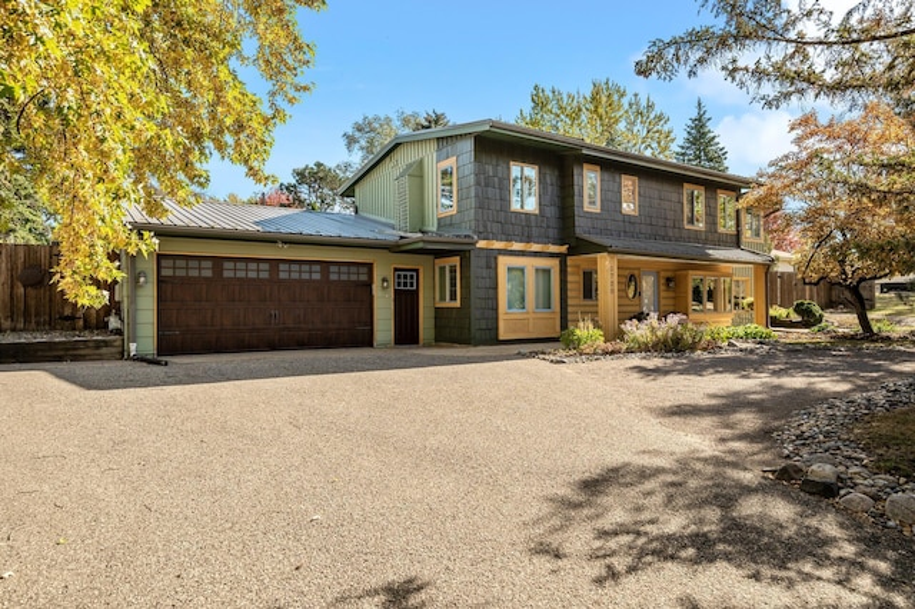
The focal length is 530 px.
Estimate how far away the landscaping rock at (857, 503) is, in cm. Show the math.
Endpoints: (842, 497), (873, 508)
Actual size ≈ 23.0 cm
Size in the image = √((873 − 842)² + (508 − 497)²) = 33 px
Depth = focal length × actual size / size in the image = 530 × 23.0 / 33 = 369.4 cm
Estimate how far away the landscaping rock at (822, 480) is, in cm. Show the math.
Endpoints: (801, 482), (838, 482)
Actual size ≈ 27.9 cm
Size in the image = 838 − 801 = 37 px
Depth = focal length × actual size / size in the image = 530 × 27.9 / 37 = 399.6 cm
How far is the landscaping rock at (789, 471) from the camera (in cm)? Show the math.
Endpoints: (774, 474), (804, 471)
Actual size ≈ 23.5 cm
Size in the image = √((804 − 774)² + (474 − 471)²) = 30 px
Depth = focal length × actual size / size in the image = 530 × 23.5 / 30 = 415.2 cm
